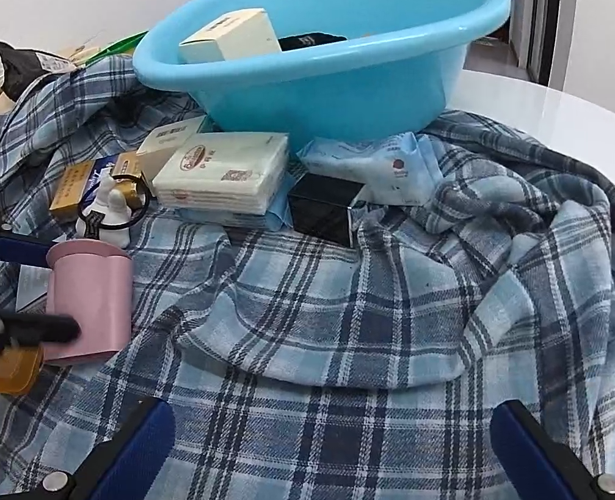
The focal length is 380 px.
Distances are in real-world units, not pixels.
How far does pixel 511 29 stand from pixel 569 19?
2.66 metres

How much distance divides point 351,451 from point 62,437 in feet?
0.47

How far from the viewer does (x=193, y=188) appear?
0.21m

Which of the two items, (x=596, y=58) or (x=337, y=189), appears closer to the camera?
(x=337, y=189)

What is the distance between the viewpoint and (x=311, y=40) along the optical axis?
35.9 cm

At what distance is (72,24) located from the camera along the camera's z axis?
2.205 feet

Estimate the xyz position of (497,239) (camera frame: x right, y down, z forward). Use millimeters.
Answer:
(104, -8, 188)

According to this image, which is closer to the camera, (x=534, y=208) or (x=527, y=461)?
(x=527, y=461)

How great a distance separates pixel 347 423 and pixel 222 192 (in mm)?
138

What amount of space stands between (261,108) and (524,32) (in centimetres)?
336.6

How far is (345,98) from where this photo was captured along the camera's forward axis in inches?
8.45

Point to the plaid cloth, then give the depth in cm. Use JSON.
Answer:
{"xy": [361, 464], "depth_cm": 13.2}

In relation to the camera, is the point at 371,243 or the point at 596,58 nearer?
the point at 371,243

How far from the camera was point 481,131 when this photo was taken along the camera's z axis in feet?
0.82

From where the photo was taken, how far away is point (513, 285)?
0.479 ft

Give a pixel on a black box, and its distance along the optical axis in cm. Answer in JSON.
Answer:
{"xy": [326, 208], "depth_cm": 20.9}

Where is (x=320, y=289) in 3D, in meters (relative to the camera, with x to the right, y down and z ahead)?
(0.007, 0.021, 0.199)

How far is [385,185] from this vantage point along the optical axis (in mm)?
209

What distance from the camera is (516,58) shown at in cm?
272.6

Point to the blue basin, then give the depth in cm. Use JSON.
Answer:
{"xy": [331, 67], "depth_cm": 17.0}
